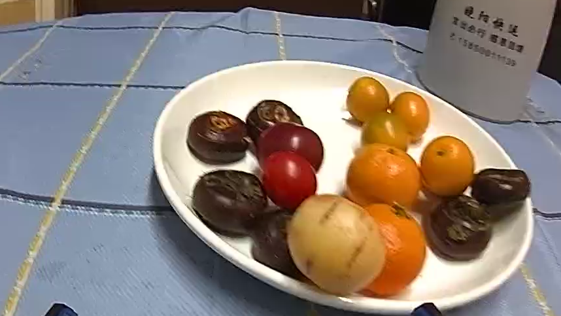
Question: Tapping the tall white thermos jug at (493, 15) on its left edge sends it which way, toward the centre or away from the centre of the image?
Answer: away from the centre

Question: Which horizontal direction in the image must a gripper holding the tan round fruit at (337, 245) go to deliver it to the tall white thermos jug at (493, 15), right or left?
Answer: right

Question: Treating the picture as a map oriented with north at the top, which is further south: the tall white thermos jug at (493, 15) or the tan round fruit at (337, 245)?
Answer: the tan round fruit

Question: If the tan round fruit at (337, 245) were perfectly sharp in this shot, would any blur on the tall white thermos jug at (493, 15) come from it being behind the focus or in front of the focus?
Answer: behind the focus

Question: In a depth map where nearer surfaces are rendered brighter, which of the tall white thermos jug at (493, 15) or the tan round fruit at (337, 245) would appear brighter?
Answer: the tan round fruit

